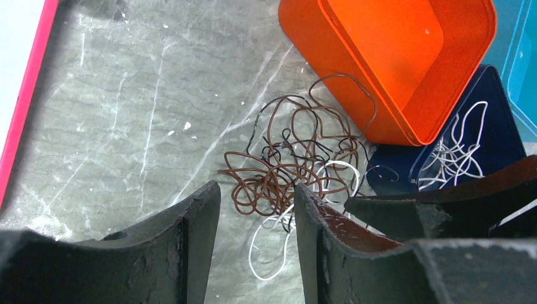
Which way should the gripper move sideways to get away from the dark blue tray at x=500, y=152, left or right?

left

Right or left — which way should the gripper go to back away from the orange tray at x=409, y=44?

left

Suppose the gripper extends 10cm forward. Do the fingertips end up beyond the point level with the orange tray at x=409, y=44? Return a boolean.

false

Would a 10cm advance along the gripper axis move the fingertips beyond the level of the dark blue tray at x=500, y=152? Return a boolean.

false

